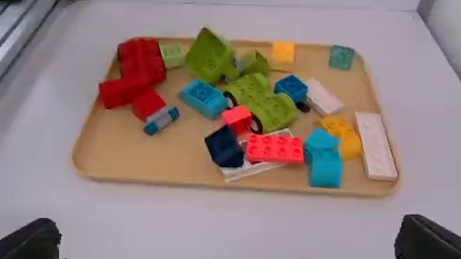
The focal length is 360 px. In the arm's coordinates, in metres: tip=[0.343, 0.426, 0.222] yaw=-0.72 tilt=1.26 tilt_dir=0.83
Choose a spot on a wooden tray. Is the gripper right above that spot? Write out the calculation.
Wooden tray: pixel (149, 170)
Spot straight below the gripper: below the image
Offset right in the image ≈ -0.083 m
Offset up in the image ≈ 0.200 m
Image right, in the arm's axes = (cos(yaw), sin(yaw)) = (cos(-0.72), sin(-0.72)) = (0.752, -0.659)
Image up, in the arm's axes = (-sin(yaw), cos(yaw)) = (0.659, 0.752)
Move = offset right × image right + offset up × image up = -0.083 × (0.752, -0.659) + 0.200 × (0.659, 0.752) = (0.069, 0.205) m
Goal = tip + move = (0.343, 0.426) + (0.069, 0.205) = (0.412, 0.631) m
Distance to move = √(0.069² + 0.205²) = 0.216 m
Lined up (within 0.02 m)? 0.216 ≥ 0.02, so no
